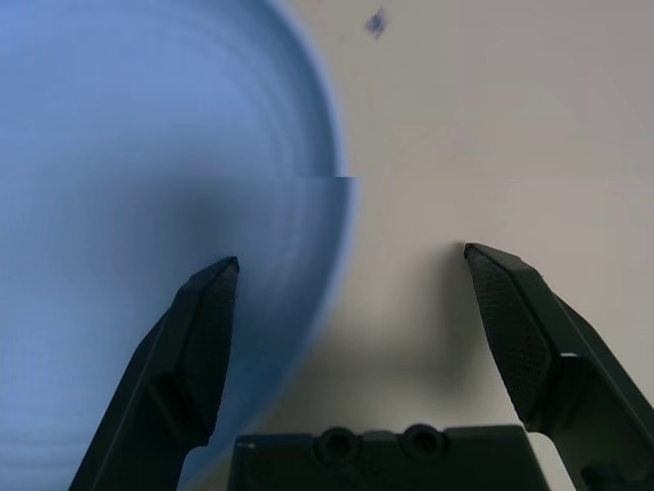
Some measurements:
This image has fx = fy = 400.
The camera's distance to the point at (427, 204) comes out to 136 mm.
The point at (302, 101) has a depth from the camera of 147 mm.
Going straight from the point at (262, 32) to the point at (373, 131) covers 59 mm.
The distance from the camera to the point at (45, 108) is 151 mm.
Looking through the camera, the point at (129, 65) is about 153 mm away.
The image puts the point at (262, 32) at a depth of 152 mm.
The point at (373, 131) is at a depth of 142 mm.
